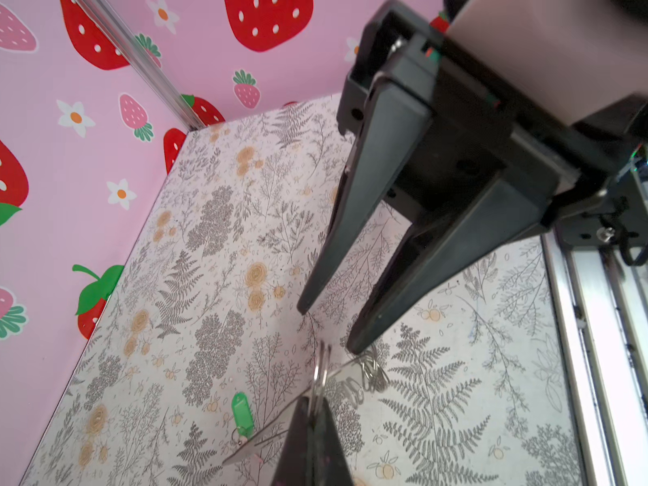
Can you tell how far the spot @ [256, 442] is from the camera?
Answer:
I'd say 309 millimeters.
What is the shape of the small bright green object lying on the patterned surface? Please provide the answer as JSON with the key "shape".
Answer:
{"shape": "oblong"}
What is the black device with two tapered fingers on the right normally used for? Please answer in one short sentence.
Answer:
It is normally used to grasp and hold objects.
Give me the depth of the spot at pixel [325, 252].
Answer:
I'd estimate 99 millimeters.
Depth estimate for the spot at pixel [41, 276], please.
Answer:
Maybe 461 millimeters.
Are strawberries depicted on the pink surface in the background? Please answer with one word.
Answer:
Yes
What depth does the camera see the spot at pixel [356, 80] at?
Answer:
Looks like 115 millimeters.
